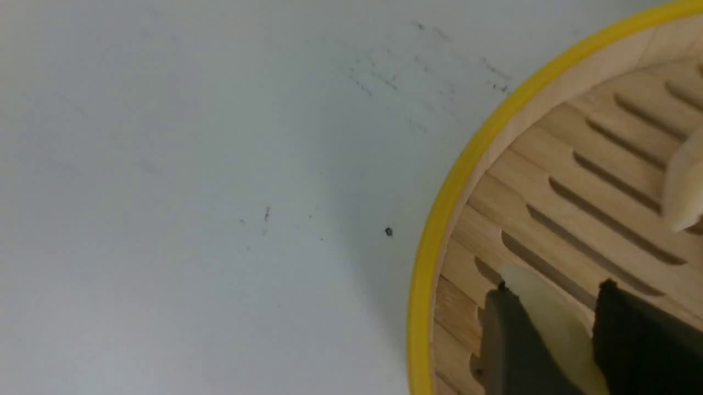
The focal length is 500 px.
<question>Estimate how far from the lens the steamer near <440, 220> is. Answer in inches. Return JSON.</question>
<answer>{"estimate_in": 6.8}</answer>
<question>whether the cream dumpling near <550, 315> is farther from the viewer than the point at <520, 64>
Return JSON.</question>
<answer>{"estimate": false}</answer>
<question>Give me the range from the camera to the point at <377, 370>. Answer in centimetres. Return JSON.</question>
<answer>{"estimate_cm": 22.1}</answer>
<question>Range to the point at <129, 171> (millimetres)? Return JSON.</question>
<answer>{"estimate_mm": 288}</answer>
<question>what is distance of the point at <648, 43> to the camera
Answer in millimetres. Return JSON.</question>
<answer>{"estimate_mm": 174}</answer>
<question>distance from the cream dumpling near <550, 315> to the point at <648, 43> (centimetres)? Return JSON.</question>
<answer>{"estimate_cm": 11.0}</answer>
